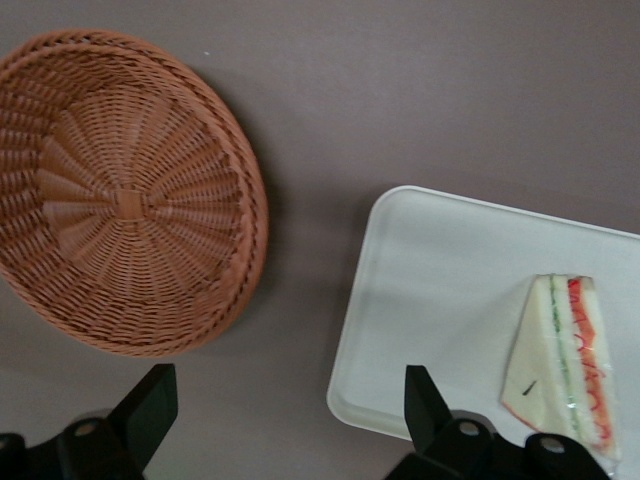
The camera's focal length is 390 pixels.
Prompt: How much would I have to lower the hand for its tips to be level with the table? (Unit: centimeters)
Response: The tips are 22.0 centimeters up.

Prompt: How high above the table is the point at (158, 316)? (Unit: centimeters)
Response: Its height is 2.2 centimeters.

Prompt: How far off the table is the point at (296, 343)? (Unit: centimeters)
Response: It's 0.0 centimeters up.

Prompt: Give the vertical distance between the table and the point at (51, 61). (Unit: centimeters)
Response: Its height is 4.8 centimeters.

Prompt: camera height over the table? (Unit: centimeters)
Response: It's 35.9 centimeters up.

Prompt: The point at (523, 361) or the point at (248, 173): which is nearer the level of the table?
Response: The point at (523, 361) is lower.

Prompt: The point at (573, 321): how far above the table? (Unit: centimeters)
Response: Its height is 3.6 centimeters.

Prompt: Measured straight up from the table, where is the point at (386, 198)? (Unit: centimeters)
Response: It's 0.0 centimeters up.

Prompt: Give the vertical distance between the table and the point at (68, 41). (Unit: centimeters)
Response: It's 5.4 centimeters up.

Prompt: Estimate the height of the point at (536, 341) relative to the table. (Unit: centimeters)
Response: It's 3.5 centimeters up.

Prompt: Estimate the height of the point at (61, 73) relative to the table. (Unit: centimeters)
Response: It's 3.6 centimeters up.

